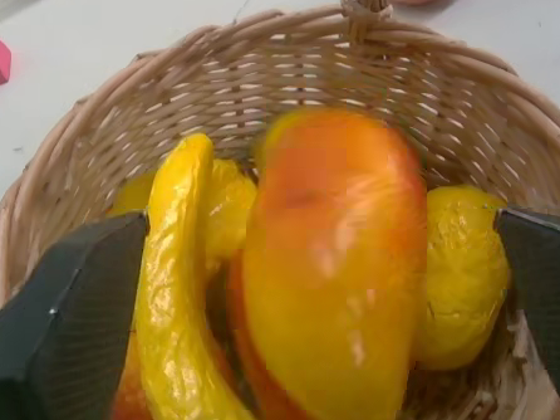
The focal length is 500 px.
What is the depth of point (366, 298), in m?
0.132
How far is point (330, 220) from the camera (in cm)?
14.3
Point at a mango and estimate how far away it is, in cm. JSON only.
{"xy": [334, 244], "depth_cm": 13.8}
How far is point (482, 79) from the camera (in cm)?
18.7
